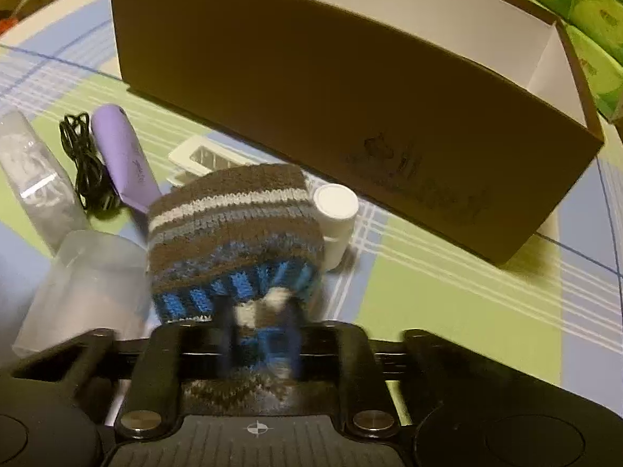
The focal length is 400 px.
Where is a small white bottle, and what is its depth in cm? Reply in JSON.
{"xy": [335, 216], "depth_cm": 19.2}
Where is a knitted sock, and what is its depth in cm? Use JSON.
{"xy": [234, 237], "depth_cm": 17.3}
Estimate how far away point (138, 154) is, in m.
0.245
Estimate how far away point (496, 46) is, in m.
0.335
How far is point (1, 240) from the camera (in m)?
0.217
